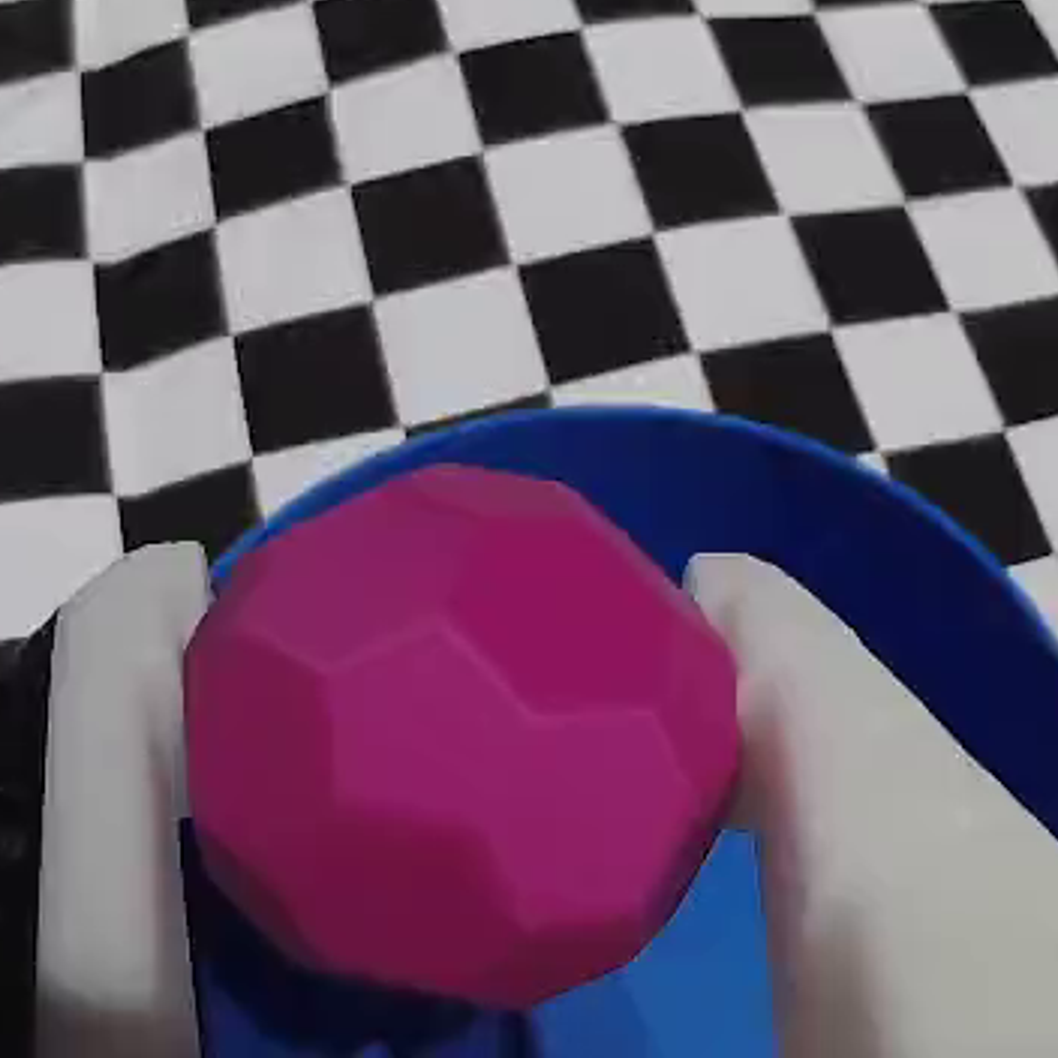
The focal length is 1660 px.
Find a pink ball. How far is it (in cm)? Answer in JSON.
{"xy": [461, 728], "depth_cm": 9.2}
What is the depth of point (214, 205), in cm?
24.0
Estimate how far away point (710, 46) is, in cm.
25.4
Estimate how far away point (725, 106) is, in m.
0.25
